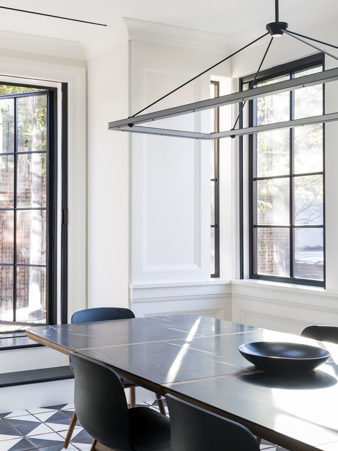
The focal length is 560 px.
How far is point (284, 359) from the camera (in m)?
2.262
